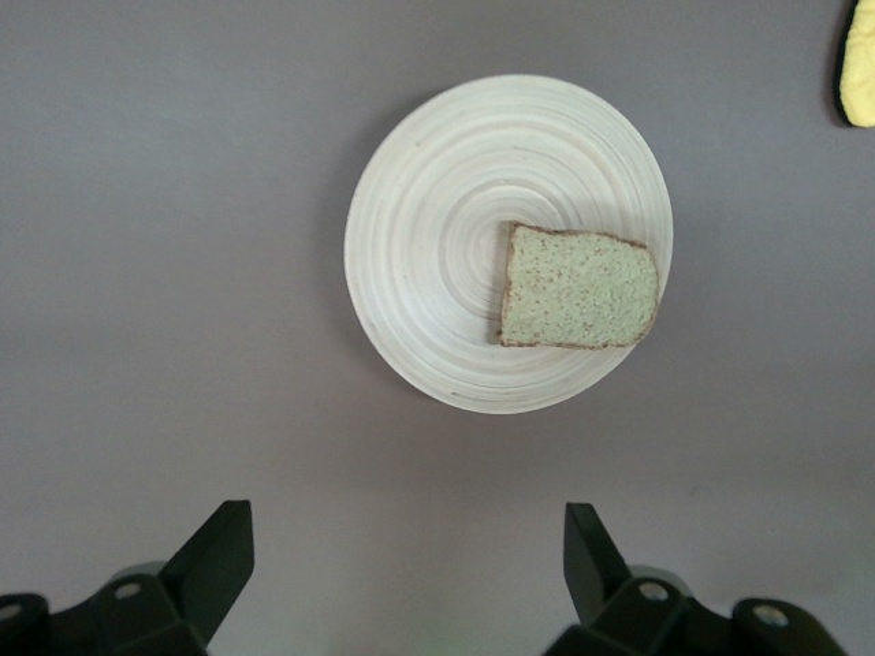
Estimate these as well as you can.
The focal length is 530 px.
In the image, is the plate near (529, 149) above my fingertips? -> yes
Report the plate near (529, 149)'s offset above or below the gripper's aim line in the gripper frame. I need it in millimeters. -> 199 mm up
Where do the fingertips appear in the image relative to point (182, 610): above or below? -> above
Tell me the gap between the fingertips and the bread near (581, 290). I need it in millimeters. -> ~378 mm
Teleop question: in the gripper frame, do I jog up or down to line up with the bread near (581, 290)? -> up
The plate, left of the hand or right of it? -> right
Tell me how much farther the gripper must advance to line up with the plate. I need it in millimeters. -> ~327 mm
